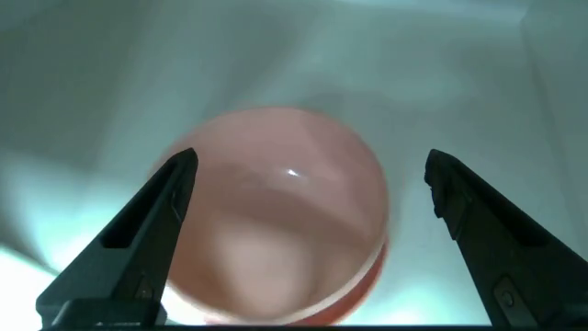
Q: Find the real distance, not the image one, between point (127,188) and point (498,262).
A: 26.3 centimeters.
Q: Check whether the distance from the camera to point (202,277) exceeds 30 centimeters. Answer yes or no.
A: No.
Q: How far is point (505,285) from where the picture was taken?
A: 7.7 centimeters.
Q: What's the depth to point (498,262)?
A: 8.0 centimeters.
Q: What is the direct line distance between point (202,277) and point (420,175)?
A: 18.6 centimeters.
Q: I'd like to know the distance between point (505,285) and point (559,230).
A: 19.7 centimeters.
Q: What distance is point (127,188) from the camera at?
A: 25.4 centimeters.
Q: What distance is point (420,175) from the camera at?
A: 24.7 centimeters.
